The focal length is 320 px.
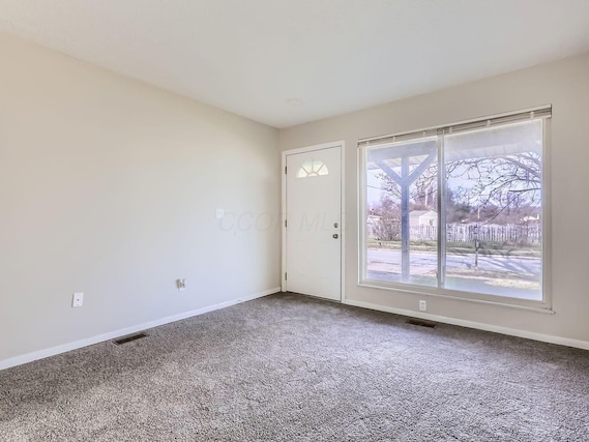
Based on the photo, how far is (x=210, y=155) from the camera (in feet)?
12.3

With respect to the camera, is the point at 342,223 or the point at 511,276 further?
the point at 342,223

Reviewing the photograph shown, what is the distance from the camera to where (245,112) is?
157 inches

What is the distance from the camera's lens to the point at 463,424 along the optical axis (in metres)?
1.69

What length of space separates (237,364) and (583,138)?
3326mm

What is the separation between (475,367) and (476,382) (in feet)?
0.77

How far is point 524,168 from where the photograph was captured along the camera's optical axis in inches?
118

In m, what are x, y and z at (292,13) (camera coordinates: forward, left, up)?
(2.11, 0.02, 1.38)

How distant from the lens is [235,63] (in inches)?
108

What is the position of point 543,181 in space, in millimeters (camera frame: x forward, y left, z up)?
(2877, -2207, 348)

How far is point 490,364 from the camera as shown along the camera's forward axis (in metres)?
2.38

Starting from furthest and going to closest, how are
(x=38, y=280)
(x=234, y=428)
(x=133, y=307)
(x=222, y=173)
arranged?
(x=222, y=173)
(x=133, y=307)
(x=38, y=280)
(x=234, y=428)

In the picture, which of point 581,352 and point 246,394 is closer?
point 246,394

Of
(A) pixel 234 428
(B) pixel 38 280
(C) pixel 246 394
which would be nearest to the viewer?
(A) pixel 234 428

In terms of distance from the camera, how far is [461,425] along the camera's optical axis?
5.52 feet

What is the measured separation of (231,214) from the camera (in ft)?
13.1

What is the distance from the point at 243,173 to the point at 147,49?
1909 millimetres

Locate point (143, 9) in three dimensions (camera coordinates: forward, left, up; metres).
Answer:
(2.04, 0.99, 1.39)

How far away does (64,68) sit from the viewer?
8.38 ft

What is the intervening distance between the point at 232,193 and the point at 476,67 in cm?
286

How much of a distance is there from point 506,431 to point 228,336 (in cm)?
210

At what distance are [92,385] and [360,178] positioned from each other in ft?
11.0
